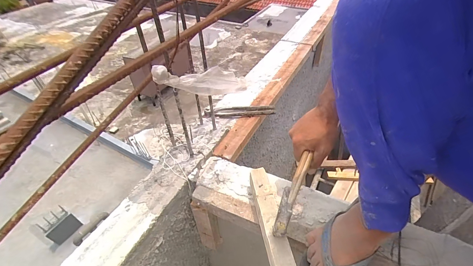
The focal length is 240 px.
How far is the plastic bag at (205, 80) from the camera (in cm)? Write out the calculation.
Edges: (152, 79), (246, 81)
True size ≈ 16.2 cm
Apparent size = √((246 − 152)² + (81 − 79)²) = 94 px
Distance = focal length × true size / apparent size = 240 × 16.2 / 94 = 41.4 cm
